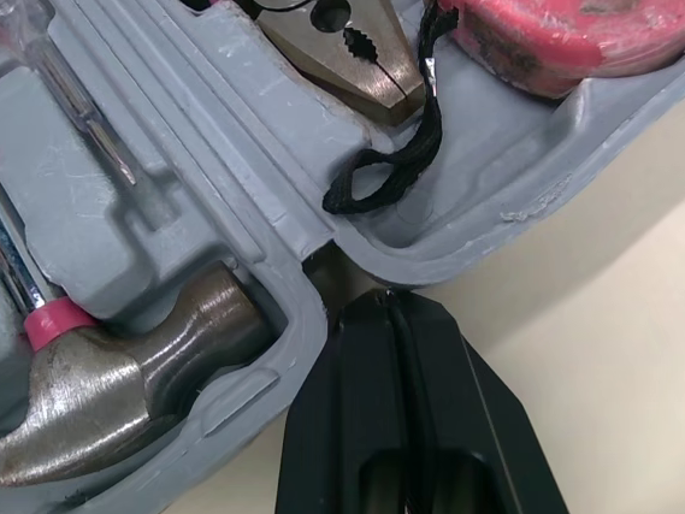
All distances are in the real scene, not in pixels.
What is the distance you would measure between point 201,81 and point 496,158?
67 mm

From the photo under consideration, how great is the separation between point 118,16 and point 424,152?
8.0 cm

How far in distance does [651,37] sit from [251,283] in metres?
0.09

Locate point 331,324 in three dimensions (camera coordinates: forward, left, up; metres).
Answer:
(0.105, 0.002, -0.015)

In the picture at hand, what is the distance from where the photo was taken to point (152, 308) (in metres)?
0.10

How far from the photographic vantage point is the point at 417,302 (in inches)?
3.50

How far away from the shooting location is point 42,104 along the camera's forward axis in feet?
0.36

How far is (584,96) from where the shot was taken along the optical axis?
0.09 meters

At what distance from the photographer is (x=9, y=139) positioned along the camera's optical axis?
0.11 metres

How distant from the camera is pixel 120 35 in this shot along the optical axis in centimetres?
11.1

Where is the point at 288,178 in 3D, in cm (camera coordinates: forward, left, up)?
(9.7, 1.1, 1.6)

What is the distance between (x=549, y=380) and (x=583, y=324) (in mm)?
13

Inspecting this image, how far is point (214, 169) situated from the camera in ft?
0.32

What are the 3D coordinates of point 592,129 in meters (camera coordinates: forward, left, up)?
(0.090, -0.047, 0.024)

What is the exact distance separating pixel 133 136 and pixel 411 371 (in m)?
0.08

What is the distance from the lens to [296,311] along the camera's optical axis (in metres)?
0.09

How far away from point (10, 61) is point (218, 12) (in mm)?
55

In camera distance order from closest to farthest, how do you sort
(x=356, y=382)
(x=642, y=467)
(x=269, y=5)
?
(x=356, y=382), (x=642, y=467), (x=269, y=5)

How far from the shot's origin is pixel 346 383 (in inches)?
2.63

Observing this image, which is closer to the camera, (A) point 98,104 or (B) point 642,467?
(B) point 642,467

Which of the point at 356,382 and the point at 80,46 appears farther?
the point at 80,46

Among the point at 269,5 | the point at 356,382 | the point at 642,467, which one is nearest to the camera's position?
the point at 356,382
